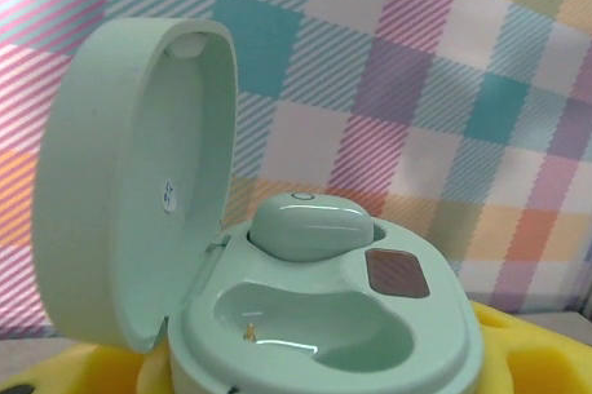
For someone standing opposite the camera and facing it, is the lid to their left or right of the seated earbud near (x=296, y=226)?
right
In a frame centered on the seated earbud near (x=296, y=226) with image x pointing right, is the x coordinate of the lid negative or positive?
negative
